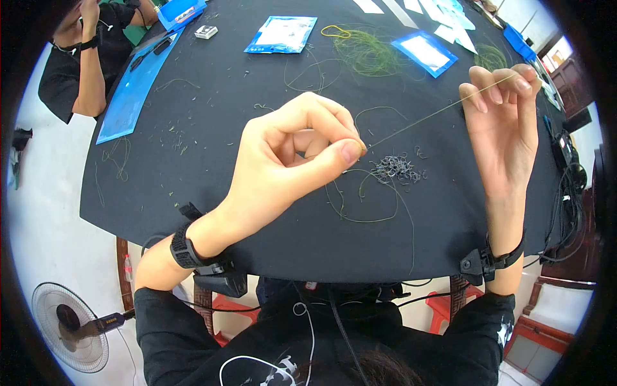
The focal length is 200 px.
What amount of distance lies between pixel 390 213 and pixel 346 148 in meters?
0.135

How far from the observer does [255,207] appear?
0.420 ft

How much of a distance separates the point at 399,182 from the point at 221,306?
92.9cm

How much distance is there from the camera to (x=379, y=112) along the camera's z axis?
0.233 meters

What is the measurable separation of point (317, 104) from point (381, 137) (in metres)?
0.141

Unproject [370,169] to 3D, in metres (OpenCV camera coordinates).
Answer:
(0.074, -0.029, 0.225)

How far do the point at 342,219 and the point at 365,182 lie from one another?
52mm

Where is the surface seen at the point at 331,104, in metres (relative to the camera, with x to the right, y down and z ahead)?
(0.016, -0.061, 0.124)

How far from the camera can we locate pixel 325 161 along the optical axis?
0.372 ft

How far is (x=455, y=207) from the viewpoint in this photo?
207mm

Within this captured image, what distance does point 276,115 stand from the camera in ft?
0.384

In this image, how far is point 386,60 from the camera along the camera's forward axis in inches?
9.52

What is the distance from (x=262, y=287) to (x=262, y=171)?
434 millimetres

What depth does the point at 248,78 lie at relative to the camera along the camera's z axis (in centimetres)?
25.4

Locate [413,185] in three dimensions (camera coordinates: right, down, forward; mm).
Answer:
(131, -11, 218)

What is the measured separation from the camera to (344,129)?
0.117m

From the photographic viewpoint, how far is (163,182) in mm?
240
